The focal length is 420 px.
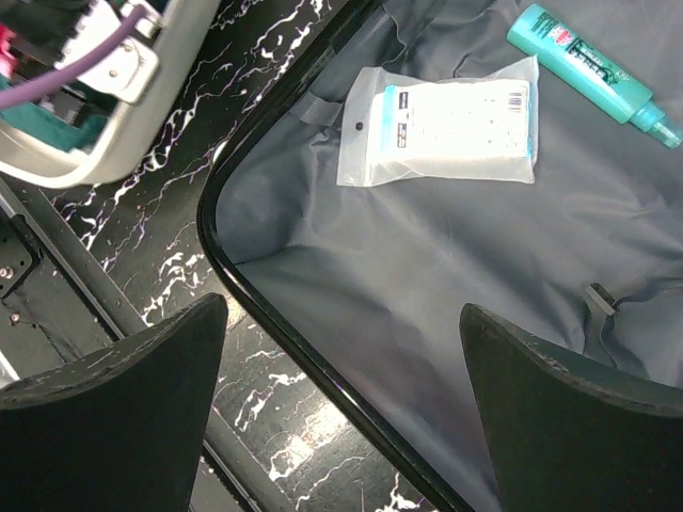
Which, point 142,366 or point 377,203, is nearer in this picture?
point 142,366

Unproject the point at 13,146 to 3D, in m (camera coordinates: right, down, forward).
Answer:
(-0.351, -0.120, 0.436)

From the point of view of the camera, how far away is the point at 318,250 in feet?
1.343

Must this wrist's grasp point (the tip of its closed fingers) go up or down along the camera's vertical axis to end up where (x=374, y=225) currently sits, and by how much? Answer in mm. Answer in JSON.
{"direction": "up", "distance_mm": 52}

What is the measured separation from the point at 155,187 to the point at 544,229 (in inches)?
16.01

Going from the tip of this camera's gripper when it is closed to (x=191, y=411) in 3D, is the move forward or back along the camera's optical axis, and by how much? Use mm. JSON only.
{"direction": "back", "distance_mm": 33}

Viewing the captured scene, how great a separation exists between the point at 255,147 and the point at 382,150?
11.0 cm

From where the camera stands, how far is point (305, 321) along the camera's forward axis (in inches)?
12.99

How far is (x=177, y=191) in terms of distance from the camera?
0.464 metres

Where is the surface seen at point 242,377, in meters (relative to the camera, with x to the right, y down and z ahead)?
(-0.107, 0.121, 0.432)

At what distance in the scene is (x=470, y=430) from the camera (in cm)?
34.1

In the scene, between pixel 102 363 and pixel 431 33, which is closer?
pixel 102 363

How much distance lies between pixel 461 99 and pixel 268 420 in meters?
0.353

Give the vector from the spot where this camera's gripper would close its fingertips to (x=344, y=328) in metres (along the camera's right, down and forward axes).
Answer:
(0.000, 0.038, 0.205)

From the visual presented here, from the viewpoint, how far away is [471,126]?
1.147 feet

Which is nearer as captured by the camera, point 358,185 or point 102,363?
point 102,363

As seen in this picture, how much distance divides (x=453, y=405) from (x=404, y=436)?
0.083 metres

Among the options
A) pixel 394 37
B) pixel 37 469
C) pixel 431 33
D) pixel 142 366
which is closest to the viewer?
pixel 37 469

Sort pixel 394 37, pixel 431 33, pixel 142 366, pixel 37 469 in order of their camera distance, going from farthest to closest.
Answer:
pixel 431 33 > pixel 394 37 > pixel 142 366 > pixel 37 469

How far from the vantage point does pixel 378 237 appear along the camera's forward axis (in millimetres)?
390

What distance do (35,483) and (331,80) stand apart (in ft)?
1.112

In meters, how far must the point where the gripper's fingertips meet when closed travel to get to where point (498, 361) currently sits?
0.057

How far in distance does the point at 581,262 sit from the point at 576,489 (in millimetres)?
313

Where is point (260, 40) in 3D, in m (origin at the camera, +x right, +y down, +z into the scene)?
(-0.093, -0.243, 0.457)

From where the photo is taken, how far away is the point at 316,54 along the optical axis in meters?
0.316

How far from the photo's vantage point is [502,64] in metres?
0.379

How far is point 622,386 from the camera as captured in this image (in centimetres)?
7.4
